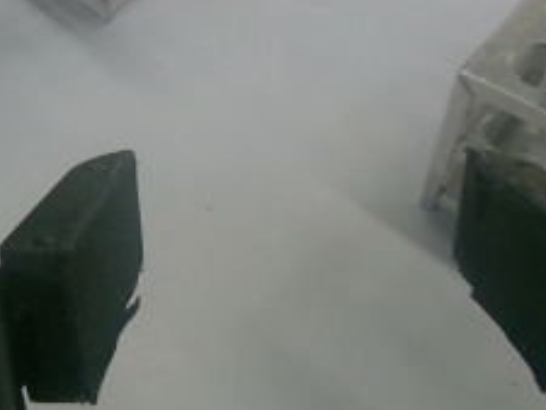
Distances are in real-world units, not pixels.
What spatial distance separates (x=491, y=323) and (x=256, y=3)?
0.20m

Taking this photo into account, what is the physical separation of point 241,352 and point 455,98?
0.360 feet

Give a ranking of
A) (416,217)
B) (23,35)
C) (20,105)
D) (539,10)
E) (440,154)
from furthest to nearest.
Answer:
(23,35), (20,105), (416,217), (440,154), (539,10)

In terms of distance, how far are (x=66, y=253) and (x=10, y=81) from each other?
0.754 feet

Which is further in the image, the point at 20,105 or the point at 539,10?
the point at 20,105

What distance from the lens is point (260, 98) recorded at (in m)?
0.25

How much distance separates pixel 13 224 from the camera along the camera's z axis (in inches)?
8.60

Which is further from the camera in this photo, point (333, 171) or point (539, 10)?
point (333, 171)

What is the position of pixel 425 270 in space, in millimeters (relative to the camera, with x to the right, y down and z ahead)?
(57, 24, 198)

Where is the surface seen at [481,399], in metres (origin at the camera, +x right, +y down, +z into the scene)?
(0.068, 0.063, 0.173)

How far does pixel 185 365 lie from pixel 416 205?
0.11 m

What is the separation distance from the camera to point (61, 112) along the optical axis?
249mm

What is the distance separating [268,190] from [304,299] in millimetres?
50

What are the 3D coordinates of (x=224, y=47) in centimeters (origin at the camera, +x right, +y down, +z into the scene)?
(-2.5, -8.0, 26.6)

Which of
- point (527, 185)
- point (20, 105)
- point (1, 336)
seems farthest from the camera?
point (20, 105)

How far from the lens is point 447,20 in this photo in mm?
265

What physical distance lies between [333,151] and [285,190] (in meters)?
0.03

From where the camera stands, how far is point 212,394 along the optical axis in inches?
7.05

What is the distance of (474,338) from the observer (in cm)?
18.4

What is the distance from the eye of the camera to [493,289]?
9.2cm

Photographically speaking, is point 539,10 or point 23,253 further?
point 539,10

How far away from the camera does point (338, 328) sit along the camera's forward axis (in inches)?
7.41

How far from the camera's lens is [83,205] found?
0.08 metres
